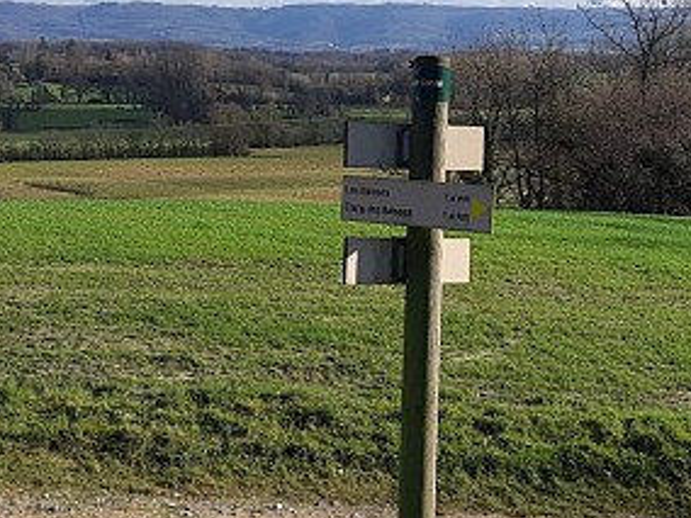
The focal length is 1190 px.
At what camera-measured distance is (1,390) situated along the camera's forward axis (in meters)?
12.9

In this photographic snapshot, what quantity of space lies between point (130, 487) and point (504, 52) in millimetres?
48037

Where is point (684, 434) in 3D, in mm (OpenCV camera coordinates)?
(3570, 1826, 13233)

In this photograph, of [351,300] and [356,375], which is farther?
[351,300]

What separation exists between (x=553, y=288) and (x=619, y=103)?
2543cm

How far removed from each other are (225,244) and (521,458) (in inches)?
598

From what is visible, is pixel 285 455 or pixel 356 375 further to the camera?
pixel 356 375

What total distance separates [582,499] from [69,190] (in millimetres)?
44011

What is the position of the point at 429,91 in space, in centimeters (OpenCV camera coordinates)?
(30, -60, 423)

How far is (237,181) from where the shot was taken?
193 feet

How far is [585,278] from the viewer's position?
24925 mm

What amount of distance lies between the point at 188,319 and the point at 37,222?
1233 centimetres

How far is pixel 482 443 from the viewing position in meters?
12.6

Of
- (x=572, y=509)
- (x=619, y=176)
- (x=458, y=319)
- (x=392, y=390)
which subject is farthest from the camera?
(x=619, y=176)

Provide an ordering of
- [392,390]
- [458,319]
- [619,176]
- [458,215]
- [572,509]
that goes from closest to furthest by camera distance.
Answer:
1. [458,215]
2. [572,509]
3. [392,390]
4. [458,319]
5. [619,176]

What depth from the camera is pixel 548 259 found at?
89.1ft

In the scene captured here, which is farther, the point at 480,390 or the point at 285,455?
the point at 480,390

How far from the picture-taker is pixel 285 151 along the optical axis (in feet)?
243

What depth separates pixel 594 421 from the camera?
43.7 ft

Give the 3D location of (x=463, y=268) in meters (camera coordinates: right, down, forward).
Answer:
(0.43, 0.03, 4.47)

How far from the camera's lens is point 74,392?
43.0 ft

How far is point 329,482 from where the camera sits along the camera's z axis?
38.6 feet

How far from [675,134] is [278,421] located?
35.3m
